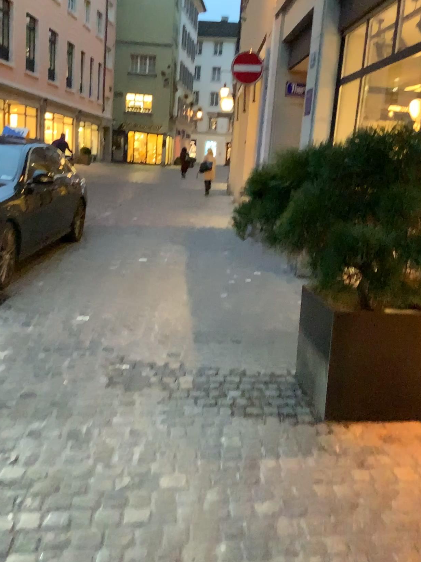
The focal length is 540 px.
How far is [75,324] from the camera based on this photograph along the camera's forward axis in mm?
4325

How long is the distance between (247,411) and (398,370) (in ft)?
2.69

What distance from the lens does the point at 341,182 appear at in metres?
2.52

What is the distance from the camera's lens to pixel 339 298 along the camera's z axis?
240 centimetres

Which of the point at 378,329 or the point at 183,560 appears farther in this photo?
the point at 378,329

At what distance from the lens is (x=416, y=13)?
3.96 m

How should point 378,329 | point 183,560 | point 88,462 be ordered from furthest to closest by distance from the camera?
point 378,329
point 88,462
point 183,560

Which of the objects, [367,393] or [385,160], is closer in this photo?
[385,160]

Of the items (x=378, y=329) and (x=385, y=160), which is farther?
(x=378, y=329)

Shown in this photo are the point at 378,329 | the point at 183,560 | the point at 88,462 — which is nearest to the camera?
the point at 183,560

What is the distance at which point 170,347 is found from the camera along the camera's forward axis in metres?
3.91

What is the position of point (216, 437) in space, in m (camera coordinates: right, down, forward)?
(0.03, 0.76, 2.67)

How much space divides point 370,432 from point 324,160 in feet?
4.59

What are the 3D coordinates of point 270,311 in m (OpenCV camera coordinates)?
(0.54, 0.27, 4.91)

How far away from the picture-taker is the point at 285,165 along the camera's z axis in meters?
2.87

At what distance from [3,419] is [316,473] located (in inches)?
60.9

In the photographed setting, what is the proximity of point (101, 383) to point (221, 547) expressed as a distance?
1525 millimetres

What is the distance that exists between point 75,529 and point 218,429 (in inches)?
37.3

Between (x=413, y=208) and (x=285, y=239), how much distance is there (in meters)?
0.60

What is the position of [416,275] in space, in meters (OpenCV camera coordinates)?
(0.92, -0.02, 2.41)

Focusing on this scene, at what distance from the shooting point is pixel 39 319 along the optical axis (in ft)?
14.6

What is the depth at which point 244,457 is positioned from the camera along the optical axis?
250cm

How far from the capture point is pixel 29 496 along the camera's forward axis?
2150 mm
